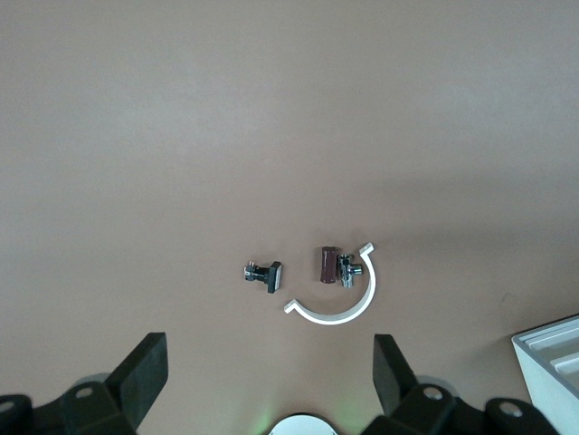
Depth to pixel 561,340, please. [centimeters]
62.3

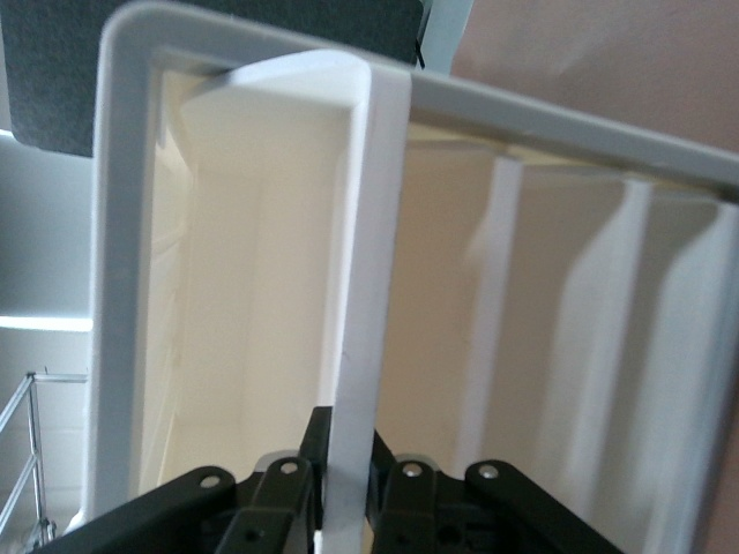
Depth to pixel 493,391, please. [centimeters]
24.7

